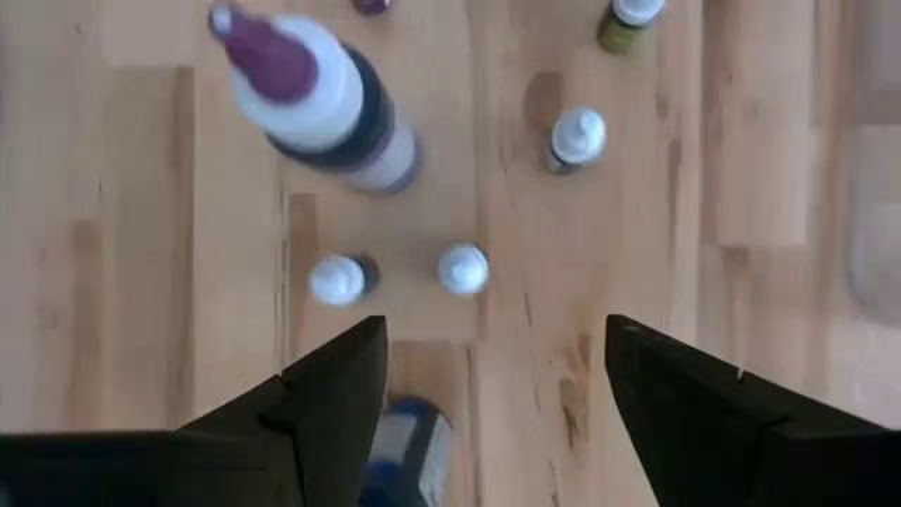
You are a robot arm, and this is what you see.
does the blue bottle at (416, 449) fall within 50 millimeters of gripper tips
No.
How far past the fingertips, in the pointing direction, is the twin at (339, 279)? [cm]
5.0
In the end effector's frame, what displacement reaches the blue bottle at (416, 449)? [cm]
left: 2.5 / down: 5.9 / forward: 2.3
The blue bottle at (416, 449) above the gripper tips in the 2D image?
No.
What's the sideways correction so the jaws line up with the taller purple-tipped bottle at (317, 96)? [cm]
left: 4.2
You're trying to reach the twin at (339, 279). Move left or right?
left
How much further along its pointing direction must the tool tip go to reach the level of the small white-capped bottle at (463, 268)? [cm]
5.4
